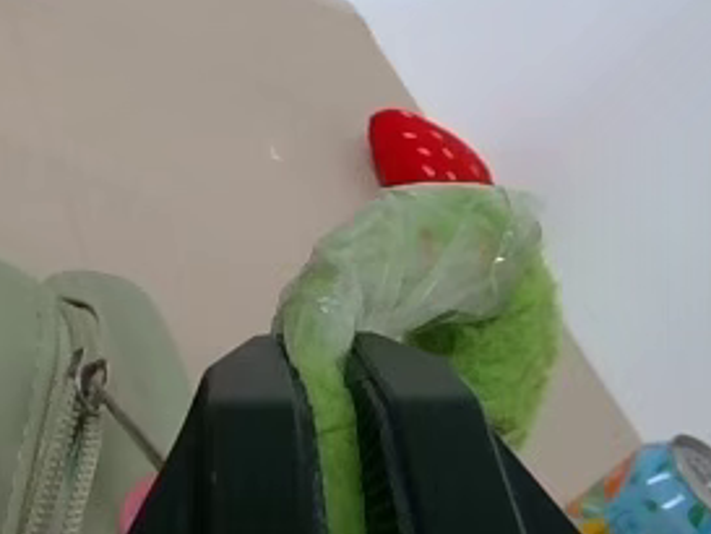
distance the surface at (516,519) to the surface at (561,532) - 0.4 cm
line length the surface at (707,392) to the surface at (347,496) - 61.1 cm
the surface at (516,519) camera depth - 6.9 cm
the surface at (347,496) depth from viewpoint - 7.8 cm
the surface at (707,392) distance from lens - 64.9 cm
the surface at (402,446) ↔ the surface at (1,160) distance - 43.0 cm
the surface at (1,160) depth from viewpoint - 46.4 cm
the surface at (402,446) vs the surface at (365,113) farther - the surface at (365,113)
